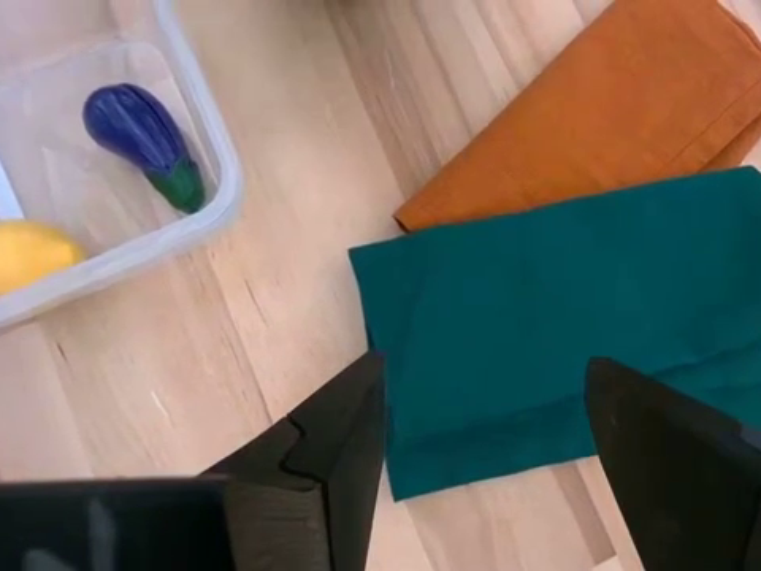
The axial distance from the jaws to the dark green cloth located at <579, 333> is 5.9 in.
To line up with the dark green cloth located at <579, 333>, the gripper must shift right.
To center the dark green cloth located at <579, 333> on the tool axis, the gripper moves 2.6 in right and 2.4 in down.
